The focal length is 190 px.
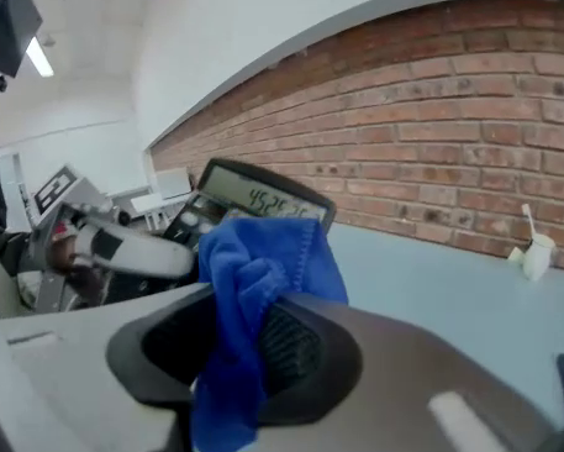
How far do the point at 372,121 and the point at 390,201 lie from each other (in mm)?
264

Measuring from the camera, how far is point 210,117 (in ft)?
3.663

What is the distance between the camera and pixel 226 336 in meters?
0.096

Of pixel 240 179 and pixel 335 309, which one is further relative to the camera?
pixel 240 179

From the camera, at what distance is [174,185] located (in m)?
1.541

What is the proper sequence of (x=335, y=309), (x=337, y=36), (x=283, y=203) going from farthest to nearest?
(x=337, y=36) > (x=283, y=203) > (x=335, y=309)

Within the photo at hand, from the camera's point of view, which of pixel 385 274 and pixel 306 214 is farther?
pixel 385 274

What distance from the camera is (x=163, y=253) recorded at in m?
0.118

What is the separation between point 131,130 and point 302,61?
11.972 ft

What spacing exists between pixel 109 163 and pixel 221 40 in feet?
11.148

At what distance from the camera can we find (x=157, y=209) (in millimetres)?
1350

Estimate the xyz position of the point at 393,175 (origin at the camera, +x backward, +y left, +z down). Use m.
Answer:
(-0.566, -0.361, -0.147)

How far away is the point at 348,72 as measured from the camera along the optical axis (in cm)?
50.0

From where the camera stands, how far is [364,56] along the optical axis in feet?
1.452

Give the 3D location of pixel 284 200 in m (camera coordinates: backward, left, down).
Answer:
(-0.147, -0.002, -0.020)

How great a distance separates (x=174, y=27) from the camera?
0.751 m

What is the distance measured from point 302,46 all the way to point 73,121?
413.2 centimetres

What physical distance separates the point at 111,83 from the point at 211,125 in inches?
131.73

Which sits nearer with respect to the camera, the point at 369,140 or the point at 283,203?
the point at 283,203

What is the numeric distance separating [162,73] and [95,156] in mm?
2521

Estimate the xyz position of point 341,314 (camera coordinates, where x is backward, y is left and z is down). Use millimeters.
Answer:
(-78, -26, 37)

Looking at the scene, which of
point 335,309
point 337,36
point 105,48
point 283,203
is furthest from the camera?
point 105,48

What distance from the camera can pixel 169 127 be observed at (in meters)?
1.428
